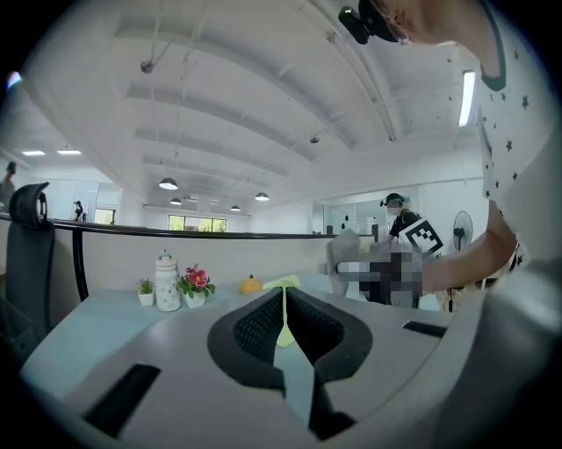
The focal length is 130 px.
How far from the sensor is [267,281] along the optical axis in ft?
2.327

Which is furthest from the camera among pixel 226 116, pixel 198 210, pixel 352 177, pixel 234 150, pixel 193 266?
pixel 198 210

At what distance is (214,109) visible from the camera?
2216 millimetres

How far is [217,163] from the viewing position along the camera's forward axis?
426.4 centimetres

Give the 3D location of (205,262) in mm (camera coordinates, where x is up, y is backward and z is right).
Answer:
(-185, -550, -356)

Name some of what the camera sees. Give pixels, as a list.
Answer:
- fan (284, 283)

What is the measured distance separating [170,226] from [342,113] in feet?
23.643

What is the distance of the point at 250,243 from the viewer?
70.7 centimetres

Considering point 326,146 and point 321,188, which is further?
point 321,188

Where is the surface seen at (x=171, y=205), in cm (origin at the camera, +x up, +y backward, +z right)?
(75.5, -483.5, -485.8)

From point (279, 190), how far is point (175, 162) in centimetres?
420.8

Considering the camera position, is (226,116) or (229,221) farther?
(229,221)

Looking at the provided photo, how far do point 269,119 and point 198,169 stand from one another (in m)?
3.232

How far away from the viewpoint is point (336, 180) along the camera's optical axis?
12.595ft

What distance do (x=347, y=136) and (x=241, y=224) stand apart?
5210 mm

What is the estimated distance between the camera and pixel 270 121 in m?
2.769

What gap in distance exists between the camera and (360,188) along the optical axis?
10.853 ft

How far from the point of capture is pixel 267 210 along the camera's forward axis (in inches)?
238.26
